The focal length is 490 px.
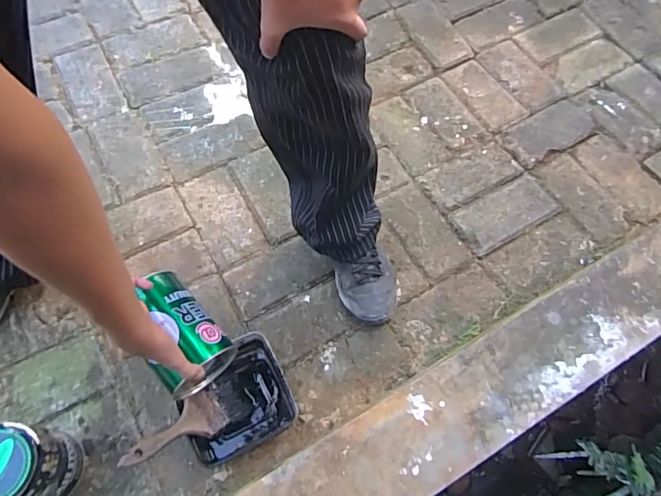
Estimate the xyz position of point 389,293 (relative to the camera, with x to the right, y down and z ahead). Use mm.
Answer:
(101, 78, 829)

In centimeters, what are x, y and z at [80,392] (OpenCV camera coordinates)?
(-39.8, 23.1, 78.7)

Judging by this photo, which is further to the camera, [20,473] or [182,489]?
[182,489]

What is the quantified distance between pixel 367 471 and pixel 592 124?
0.88m

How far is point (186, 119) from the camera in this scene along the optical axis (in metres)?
1.04

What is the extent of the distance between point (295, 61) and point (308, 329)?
48.0 centimetres

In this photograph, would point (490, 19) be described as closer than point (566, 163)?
No

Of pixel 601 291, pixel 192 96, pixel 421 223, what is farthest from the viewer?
pixel 192 96

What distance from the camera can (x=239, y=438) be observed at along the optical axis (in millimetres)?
751

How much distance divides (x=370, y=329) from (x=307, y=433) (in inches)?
7.76

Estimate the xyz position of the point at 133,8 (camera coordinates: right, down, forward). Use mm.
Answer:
(-461, -561, 1192)

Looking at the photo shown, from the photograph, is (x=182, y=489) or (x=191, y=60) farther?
(x=191, y=60)

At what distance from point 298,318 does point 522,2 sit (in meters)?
0.99

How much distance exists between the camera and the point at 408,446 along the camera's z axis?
606 millimetres

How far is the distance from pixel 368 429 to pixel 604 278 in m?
0.41

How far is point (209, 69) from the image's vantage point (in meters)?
1.12

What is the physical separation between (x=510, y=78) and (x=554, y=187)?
0.30 metres

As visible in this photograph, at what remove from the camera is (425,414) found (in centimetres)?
62.1

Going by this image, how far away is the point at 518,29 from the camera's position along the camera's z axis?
1.19m

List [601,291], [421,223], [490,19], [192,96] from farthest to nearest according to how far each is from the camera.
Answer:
[490,19], [192,96], [421,223], [601,291]

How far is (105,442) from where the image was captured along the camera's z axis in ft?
2.47

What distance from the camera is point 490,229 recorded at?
0.92 m

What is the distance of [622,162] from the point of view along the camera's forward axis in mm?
990
